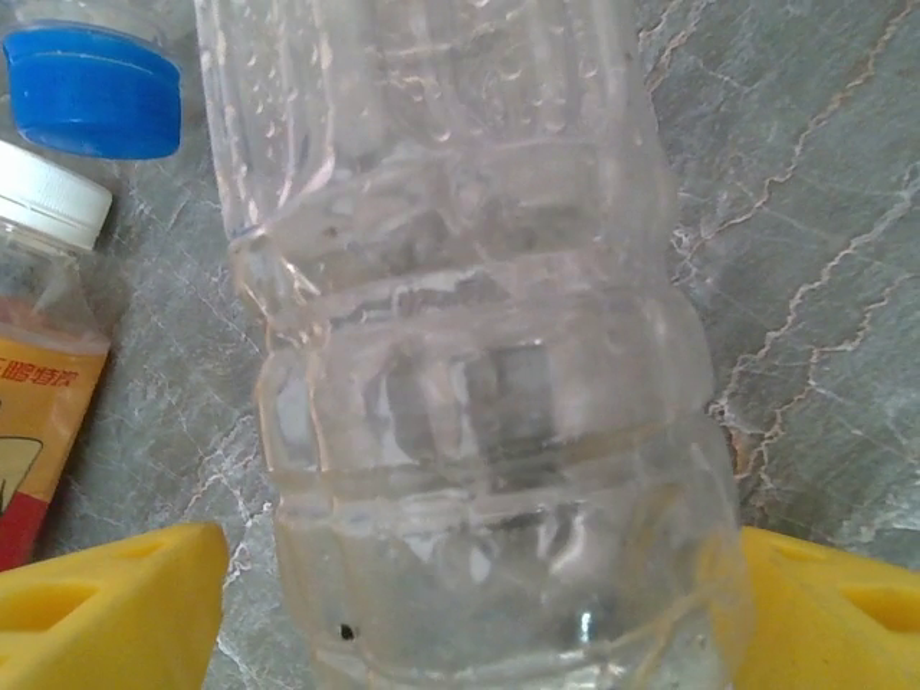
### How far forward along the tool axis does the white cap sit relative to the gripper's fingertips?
Roughly 64 millimeters ahead of the tips.

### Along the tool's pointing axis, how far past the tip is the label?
44 millimeters along the approach axis.

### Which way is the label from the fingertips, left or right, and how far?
Should be 99 millimeters to the left.

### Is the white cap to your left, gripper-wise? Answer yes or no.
yes

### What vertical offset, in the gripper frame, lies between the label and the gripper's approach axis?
Estimate: 6 millimeters up.

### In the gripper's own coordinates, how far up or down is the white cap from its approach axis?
I'd say 45 millimeters up.

